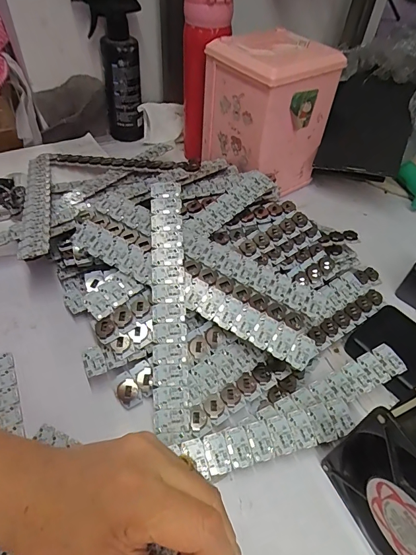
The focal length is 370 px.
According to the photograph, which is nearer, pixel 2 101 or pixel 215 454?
pixel 215 454

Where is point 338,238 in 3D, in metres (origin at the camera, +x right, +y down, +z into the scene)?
(0.151, -0.046, 0.431)

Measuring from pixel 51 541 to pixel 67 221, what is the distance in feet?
1.03

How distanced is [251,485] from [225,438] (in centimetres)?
4.0

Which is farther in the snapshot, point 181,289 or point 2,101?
point 2,101

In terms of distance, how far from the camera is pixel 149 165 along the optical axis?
19.64 inches

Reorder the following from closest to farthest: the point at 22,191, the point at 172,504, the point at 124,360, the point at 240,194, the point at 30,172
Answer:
the point at 172,504 → the point at 124,360 → the point at 240,194 → the point at 22,191 → the point at 30,172

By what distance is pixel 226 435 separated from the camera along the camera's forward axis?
301mm

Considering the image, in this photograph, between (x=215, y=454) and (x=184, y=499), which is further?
(x=215, y=454)

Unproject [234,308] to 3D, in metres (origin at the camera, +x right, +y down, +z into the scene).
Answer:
(0.024, 0.028, 0.343)

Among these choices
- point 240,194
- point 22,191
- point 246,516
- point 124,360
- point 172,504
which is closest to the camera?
point 172,504

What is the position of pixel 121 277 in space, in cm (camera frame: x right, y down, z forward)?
(-8.3, 0.0, 35.8)

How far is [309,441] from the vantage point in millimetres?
303

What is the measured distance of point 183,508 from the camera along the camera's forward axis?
17.5 cm

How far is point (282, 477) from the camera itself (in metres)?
0.30

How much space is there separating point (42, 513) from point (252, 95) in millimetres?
428

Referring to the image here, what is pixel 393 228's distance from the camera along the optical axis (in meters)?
0.53

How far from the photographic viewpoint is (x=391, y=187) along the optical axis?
1.896 ft

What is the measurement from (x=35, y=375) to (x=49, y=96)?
0.46 metres

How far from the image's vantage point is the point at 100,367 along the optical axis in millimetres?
326

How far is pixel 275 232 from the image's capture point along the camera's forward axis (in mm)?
402

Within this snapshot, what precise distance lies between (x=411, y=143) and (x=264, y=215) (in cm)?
27.4
